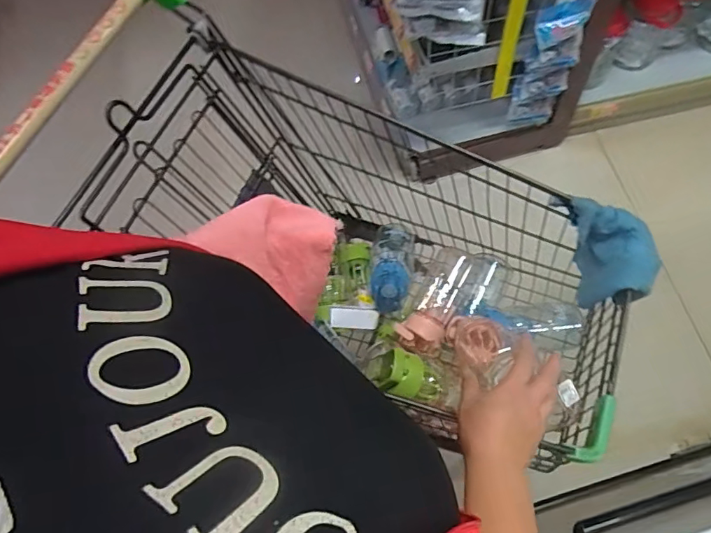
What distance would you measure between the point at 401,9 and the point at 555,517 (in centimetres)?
112.0

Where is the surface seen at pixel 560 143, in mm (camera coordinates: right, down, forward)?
(702, -424, 1642)

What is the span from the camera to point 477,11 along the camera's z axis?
1.01 metres

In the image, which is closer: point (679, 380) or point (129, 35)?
point (129, 35)

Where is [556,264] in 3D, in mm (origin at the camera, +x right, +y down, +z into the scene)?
(362, -3, 862)

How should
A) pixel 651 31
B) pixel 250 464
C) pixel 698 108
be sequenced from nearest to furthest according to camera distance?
pixel 250 464, pixel 651 31, pixel 698 108

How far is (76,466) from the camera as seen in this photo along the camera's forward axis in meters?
0.19

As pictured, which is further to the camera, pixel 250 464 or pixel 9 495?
pixel 250 464

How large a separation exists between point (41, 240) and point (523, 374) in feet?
1.33

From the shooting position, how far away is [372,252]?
3.263ft

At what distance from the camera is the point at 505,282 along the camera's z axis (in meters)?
0.93

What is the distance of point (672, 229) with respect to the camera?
1549 mm

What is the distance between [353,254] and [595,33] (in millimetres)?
914

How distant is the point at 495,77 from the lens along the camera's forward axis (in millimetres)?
1361

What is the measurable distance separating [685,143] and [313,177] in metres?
1.47

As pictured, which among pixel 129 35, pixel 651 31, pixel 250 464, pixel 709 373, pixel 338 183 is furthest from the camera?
pixel 651 31

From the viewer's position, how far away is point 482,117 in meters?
1.54

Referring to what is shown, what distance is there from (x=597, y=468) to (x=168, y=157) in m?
1.25

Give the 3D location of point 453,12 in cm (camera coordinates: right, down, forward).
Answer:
(20.3, -52.6, 100.7)

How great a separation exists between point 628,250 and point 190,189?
0.64 m

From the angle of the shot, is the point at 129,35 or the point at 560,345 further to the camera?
the point at 560,345

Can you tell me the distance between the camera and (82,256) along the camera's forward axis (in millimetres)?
279

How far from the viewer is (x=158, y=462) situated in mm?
201
